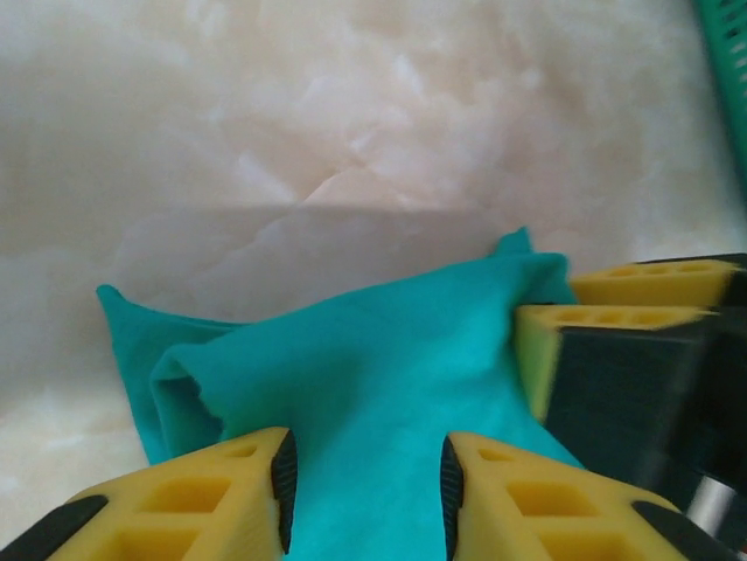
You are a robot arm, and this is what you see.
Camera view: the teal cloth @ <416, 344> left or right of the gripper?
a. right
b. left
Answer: a. right
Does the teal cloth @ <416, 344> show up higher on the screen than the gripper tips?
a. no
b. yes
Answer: b. yes
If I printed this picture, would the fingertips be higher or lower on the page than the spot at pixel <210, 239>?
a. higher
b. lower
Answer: b. lower
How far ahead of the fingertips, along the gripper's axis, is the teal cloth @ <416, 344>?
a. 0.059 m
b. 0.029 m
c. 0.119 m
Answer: a. 0.059 m
